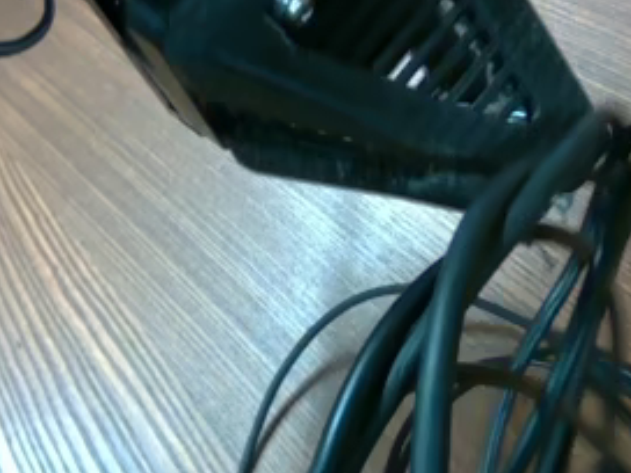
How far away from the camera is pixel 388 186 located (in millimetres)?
175

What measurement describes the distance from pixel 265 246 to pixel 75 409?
12.1cm

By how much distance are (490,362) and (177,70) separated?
7.38 inches

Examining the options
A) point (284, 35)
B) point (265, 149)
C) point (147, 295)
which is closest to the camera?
point (284, 35)

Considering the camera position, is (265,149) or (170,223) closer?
(265,149)

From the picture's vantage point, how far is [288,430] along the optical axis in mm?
312

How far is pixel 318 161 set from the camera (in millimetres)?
180

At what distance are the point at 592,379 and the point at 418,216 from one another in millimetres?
101

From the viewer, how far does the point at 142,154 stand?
1.373 feet

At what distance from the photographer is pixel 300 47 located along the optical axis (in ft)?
0.458

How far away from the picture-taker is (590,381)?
272 millimetres

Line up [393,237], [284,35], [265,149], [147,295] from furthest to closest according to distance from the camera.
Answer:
1. [147,295]
2. [393,237]
3. [265,149]
4. [284,35]

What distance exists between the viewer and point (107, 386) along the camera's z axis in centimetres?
35.9

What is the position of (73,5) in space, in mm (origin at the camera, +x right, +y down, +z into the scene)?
(-163, -155, 508)

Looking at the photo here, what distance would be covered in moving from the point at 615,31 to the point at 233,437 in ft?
0.799

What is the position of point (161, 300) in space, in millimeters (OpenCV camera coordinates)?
(-76, 31, 369)

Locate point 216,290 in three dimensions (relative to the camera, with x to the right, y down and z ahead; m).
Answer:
(-0.047, 0.026, 0.357)

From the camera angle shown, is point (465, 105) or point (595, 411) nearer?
point (465, 105)

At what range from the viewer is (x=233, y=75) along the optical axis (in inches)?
5.40

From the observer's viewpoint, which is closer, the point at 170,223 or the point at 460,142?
the point at 460,142

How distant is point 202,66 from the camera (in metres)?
0.135

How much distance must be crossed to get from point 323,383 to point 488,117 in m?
0.190
